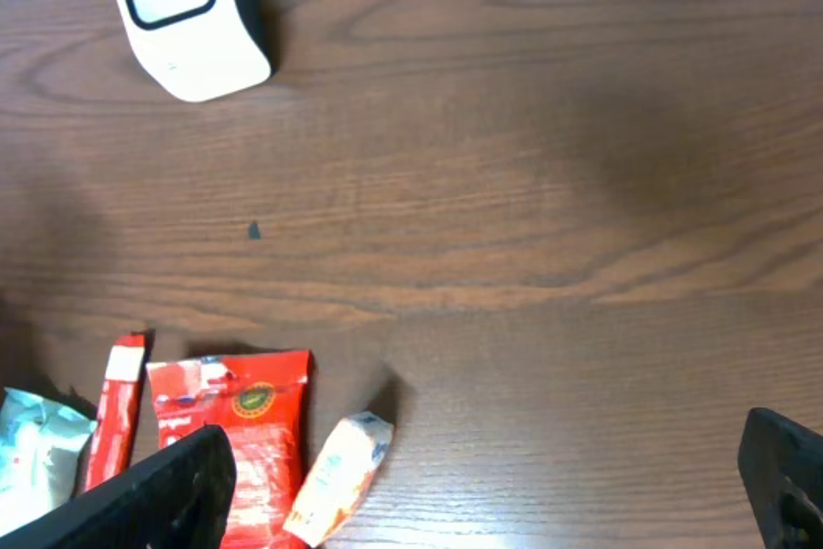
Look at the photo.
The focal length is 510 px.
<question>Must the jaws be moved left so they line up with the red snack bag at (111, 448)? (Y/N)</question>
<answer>Y</answer>
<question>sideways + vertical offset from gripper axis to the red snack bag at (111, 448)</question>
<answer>left: 10.7 inches, down: 7.8 inches</answer>
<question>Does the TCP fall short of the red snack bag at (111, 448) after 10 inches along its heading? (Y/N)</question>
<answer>N</answer>
